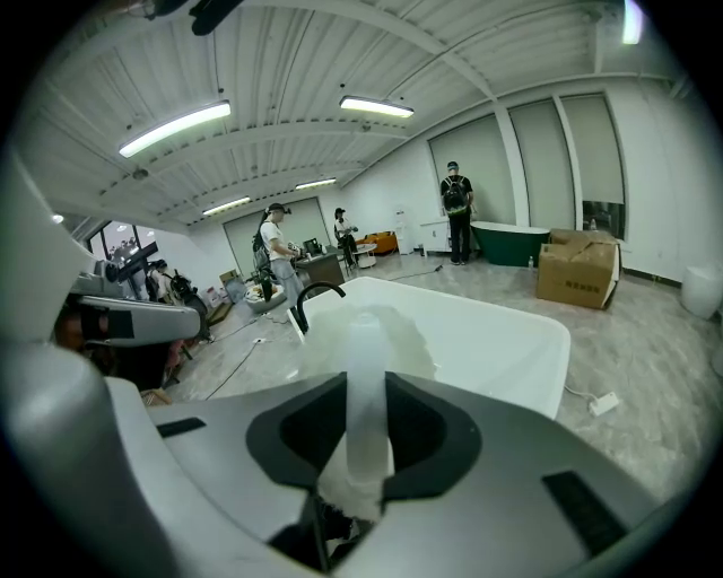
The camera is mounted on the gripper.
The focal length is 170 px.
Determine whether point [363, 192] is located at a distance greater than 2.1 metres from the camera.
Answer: Yes.
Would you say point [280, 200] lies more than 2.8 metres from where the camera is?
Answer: Yes.
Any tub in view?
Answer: Yes.
